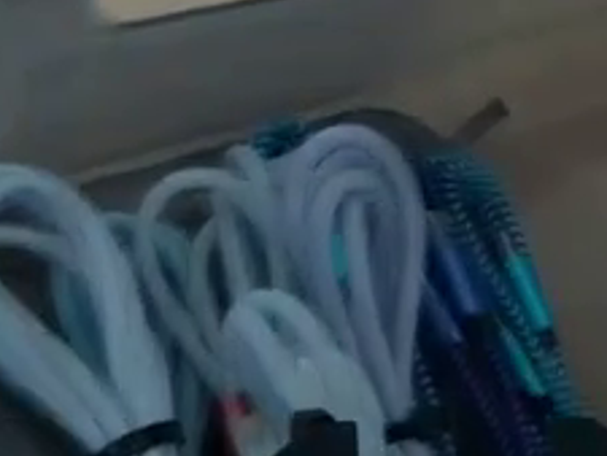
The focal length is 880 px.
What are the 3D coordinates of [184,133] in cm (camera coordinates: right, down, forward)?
(-2.6, -2.1, 20.0)

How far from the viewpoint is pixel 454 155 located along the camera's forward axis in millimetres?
185

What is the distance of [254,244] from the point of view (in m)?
0.168

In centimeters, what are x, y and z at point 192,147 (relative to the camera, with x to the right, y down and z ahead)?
(-2.4, -1.8, 20.0)

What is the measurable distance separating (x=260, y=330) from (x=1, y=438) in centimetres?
5.7

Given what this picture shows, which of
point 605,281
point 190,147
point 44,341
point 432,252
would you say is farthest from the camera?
point 605,281

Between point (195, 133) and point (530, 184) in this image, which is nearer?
point (195, 133)

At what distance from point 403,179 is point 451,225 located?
0.63 inches

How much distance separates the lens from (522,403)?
0.168 metres

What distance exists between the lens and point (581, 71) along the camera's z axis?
247mm

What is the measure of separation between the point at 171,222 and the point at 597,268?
117 mm

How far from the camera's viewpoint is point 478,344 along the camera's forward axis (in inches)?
6.71

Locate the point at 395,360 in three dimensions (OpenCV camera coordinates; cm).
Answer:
(1.7, 2.5, 16.0)

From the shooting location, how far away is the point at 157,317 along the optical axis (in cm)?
16.5

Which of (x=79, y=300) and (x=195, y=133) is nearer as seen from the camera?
(x=79, y=300)

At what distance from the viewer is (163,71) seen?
0.203m

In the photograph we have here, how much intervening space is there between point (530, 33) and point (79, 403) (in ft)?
0.533

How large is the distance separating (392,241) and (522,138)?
0.264ft

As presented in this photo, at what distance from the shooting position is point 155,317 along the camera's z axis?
0.541ft

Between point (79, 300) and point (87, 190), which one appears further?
point (87, 190)

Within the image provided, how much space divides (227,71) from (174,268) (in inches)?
2.29

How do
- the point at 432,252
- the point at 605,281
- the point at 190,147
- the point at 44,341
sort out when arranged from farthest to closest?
the point at 605,281, the point at 190,147, the point at 432,252, the point at 44,341

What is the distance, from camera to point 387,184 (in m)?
0.171
